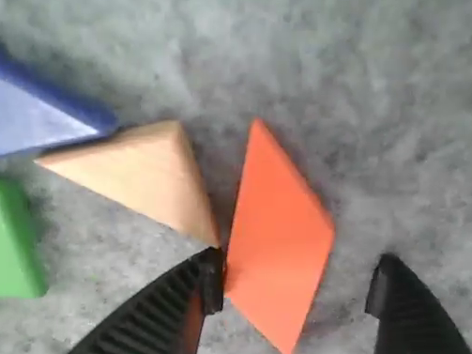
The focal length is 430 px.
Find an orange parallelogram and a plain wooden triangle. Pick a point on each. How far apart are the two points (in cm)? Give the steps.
Orange parallelogram: at (279, 235), depth ≈ 10.5 cm
Plain wooden triangle: at (147, 175), depth ≈ 10.0 cm
Gap across the image ≈ 3.5 cm
Depth gap = 10.5 - 10.0 = 0.5 cm
Straight-line distance = √(gap across the image² + depth gap²) = √(3.5² + 0.5²) = 3.5 cm
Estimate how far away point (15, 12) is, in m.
0.09
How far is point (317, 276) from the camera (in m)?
0.11
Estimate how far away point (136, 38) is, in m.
0.09
